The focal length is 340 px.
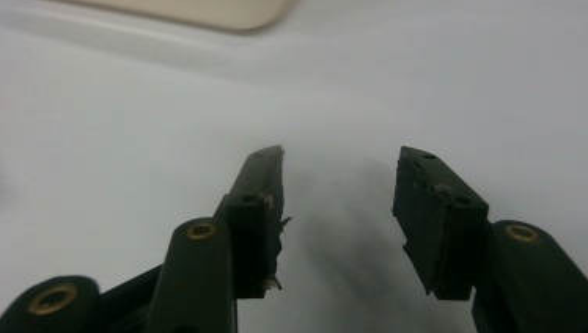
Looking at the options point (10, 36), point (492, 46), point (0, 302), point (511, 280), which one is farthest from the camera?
point (10, 36)

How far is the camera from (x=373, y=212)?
0.126m

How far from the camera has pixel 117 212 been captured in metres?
0.143

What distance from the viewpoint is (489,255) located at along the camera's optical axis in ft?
0.214

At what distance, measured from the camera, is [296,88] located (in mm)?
164

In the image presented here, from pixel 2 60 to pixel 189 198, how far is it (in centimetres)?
17.1

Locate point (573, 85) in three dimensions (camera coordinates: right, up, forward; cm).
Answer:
(12.0, 3.5, 14.1)

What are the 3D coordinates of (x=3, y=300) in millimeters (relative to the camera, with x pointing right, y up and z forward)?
(-107, -50, 130)

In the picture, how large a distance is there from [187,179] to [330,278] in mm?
72

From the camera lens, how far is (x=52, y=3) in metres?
0.240

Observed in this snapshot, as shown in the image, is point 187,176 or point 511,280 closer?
point 511,280

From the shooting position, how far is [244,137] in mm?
153

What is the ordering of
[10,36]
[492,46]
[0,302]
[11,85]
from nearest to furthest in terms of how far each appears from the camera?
[0,302], [492,46], [11,85], [10,36]

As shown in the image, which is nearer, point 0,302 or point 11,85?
point 0,302

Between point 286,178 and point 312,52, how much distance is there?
7.4 cm

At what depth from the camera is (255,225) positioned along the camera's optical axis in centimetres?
7.4

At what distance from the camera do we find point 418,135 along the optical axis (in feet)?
0.458

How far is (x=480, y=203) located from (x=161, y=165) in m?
0.128

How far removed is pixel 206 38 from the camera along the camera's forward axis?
19.2 centimetres

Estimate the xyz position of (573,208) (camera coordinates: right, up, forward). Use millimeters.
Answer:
(97, -15, 115)

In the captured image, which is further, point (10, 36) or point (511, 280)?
point (10, 36)

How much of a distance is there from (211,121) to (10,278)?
9.8 centimetres

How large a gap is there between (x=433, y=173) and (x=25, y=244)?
0.157 m
